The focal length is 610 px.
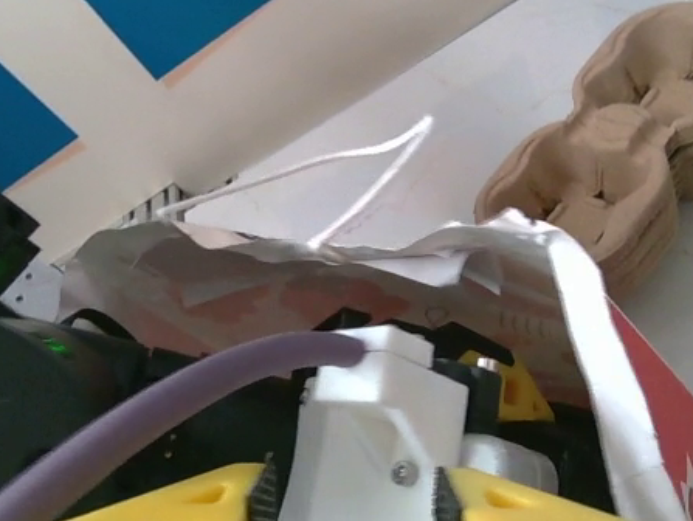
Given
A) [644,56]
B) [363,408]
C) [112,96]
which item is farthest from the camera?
[112,96]

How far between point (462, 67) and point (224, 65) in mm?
289

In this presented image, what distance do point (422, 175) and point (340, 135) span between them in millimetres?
153

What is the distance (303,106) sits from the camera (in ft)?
2.665

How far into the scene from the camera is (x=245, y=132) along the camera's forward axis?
2.679 ft

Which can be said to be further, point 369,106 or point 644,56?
point 369,106

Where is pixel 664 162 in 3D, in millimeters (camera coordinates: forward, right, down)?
(352, 184, -57)

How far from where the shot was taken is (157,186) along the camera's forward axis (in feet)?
2.748

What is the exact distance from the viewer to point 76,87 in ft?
2.365

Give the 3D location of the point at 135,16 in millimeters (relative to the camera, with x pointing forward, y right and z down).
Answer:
(685, -236, -273)

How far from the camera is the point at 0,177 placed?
77.0 centimetres

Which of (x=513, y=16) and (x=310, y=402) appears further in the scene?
(x=513, y=16)

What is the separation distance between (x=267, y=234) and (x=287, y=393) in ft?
1.721

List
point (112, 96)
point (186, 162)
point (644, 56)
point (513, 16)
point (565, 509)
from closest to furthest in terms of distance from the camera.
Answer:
point (565, 509), point (644, 56), point (513, 16), point (112, 96), point (186, 162)

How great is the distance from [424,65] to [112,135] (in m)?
0.396

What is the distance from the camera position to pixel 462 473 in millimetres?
86

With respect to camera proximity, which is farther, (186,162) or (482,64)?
(186,162)

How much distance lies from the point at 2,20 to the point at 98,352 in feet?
2.215

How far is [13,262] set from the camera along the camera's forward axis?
0.177m

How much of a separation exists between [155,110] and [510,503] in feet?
2.510

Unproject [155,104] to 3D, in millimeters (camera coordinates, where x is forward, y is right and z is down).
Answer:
(759, -237, -193)

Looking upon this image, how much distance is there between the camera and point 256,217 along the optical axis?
691 millimetres

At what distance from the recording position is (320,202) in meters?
0.648
